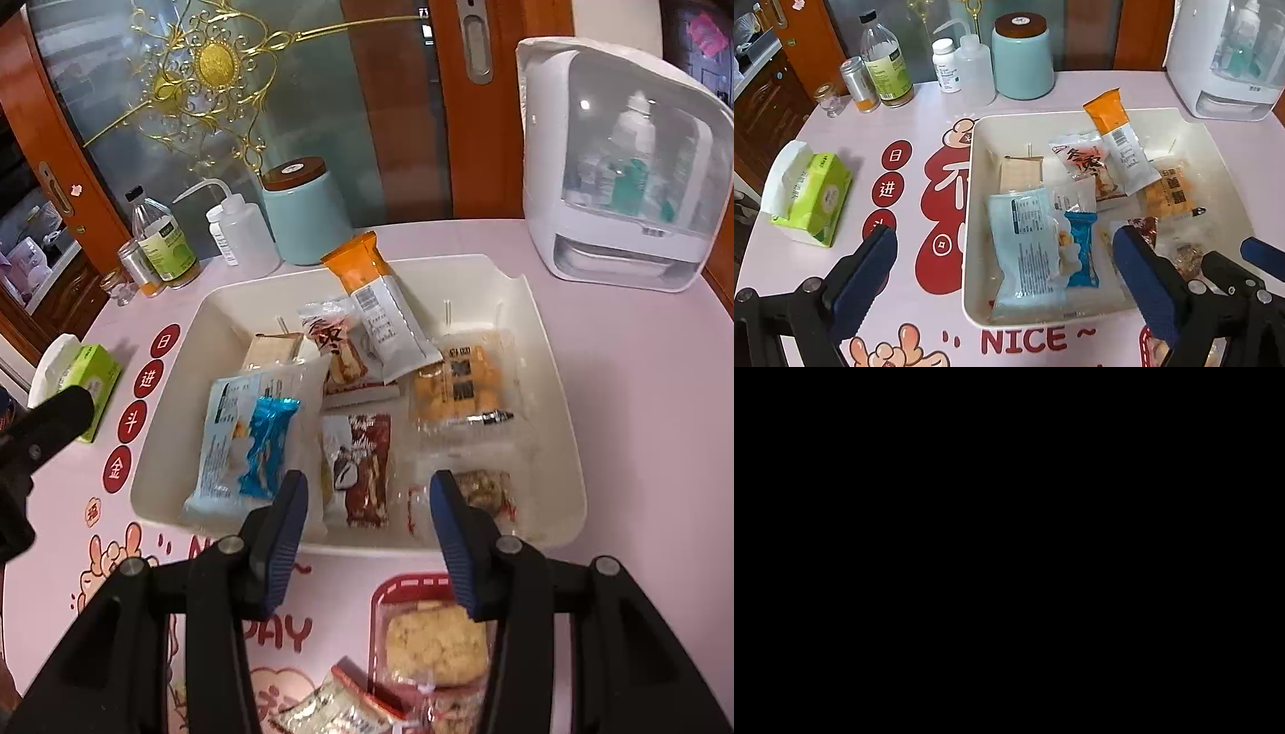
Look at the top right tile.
Could you tell me the width of the teal canister at column 1024, row 55? Reply in plain English.
About 0.099 meters.
Estimate how far from the lens the pale blue bag at column 1026, row 252 is. Reply in plain English.
Approximately 0.259 meters.
In terms of depth, which comes first from the camera: the squeeze bottle at column 975, row 68 or the green tissue pack at column 812, row 193? Reply in plain English.
The green tissue pack, I think.
Which one is deeper in the image, the teal canister at column 1024, row 55 or the white tray at column 975, row 162? Reply in plain English.
The teal canister is more distant.
